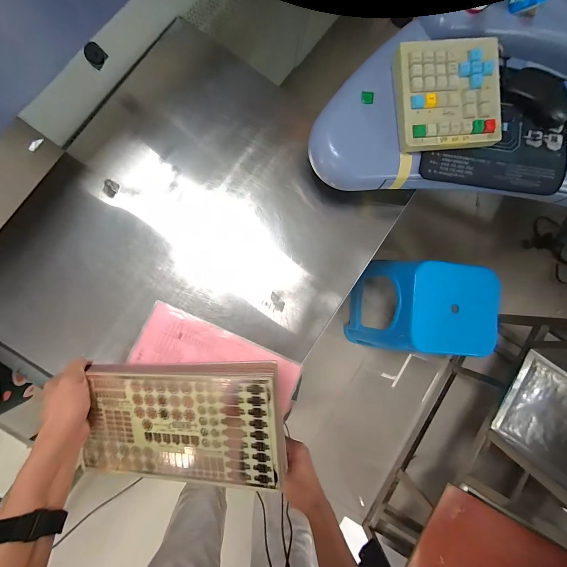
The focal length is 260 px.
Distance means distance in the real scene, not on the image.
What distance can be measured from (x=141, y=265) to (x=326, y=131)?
0.414m

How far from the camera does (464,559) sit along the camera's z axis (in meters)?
0.834

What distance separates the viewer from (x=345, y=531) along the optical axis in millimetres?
1065

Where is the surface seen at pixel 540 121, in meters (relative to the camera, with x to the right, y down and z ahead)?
(0.432, -0.272, 0.434)

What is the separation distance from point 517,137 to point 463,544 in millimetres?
1178

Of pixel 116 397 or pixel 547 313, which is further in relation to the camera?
pixel 547 313

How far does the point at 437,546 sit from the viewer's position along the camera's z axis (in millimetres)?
850

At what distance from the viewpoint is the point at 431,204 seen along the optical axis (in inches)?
49.43

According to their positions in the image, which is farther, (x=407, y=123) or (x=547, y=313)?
(x=547, y=313)

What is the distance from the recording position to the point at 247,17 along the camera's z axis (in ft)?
2.416

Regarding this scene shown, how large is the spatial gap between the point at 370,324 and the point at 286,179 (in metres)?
0.825

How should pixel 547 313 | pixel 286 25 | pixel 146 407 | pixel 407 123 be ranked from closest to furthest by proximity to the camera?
1. pixel 146 407
2. pixel 407 123
3. pixel 286 25
4. pixel 547 313

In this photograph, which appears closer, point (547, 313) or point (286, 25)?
point (286, 25)

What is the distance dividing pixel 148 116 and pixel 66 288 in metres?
0.369

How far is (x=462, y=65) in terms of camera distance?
1.298 feet

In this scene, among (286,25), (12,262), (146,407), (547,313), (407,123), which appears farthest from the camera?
(547,313)

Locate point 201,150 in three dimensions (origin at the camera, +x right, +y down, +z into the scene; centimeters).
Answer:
(-16.3, -26.4, 51.2)

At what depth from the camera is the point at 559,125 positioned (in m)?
0.426

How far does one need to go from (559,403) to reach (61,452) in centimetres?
142.7

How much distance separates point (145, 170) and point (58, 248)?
0.217 metres

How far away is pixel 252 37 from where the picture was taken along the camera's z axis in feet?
2.675

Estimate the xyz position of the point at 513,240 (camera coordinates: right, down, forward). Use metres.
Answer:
(1.154, -0.214, 1.295)

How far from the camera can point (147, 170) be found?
0.496 metres
